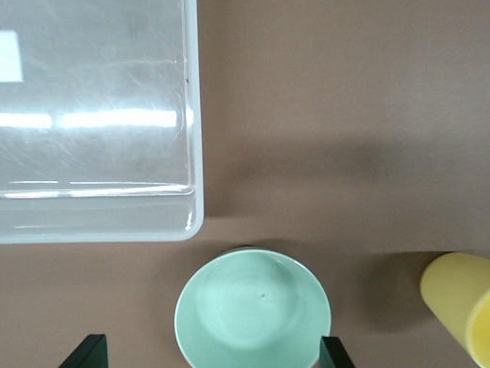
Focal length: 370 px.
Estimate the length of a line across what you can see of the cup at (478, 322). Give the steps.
Actual size: about 7.9 cm
Endpoints: (478, 257), (478, 364)
Apparent size = 364 - 257 = 107 px
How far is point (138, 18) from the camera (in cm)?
27.2
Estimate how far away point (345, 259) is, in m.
0.32
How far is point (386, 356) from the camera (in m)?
0.34
